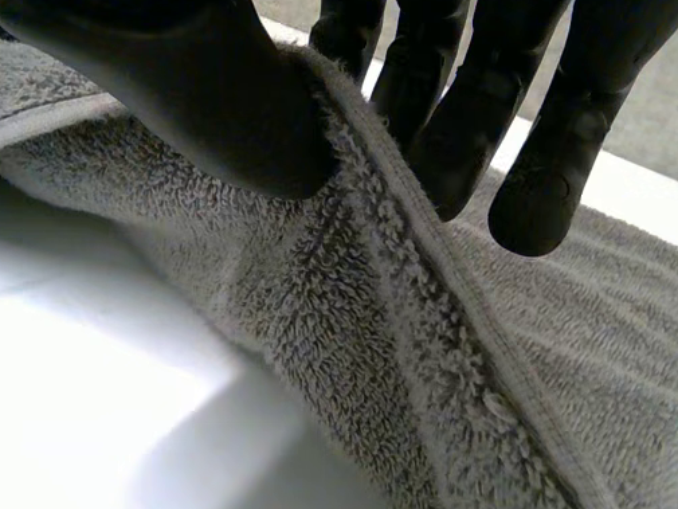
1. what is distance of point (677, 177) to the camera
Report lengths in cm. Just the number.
59.6
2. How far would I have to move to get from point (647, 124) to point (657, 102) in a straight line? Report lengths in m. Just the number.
0.025
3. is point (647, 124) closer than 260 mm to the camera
No
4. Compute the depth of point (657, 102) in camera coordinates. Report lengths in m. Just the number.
0.584
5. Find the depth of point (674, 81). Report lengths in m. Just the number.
0.569
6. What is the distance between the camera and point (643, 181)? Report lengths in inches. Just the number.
22.5
